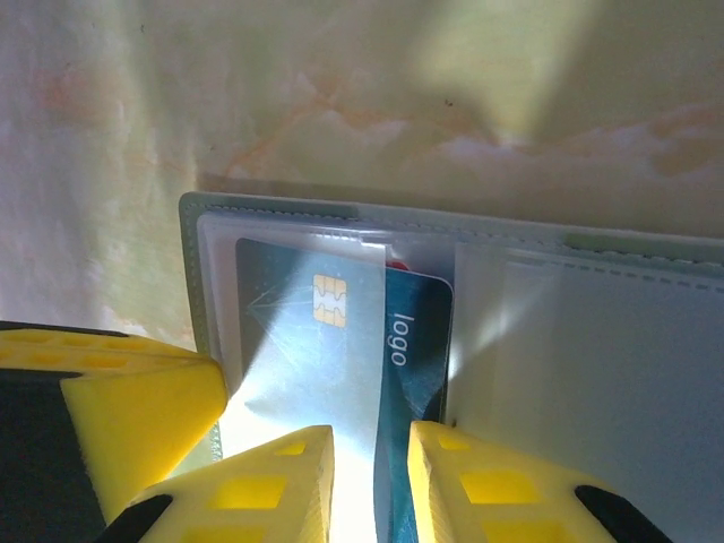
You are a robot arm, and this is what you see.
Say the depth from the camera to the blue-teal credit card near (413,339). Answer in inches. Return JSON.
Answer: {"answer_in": 3.5}
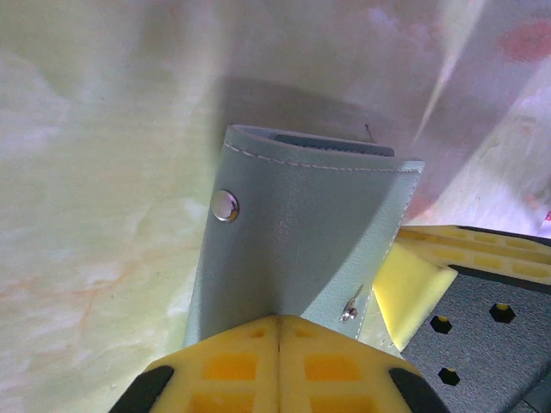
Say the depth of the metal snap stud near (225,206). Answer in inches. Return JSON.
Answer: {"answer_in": 2.8}
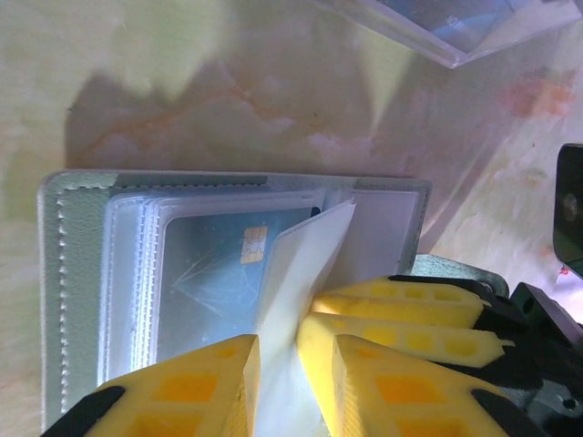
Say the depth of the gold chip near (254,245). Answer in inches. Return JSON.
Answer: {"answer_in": 4.0}
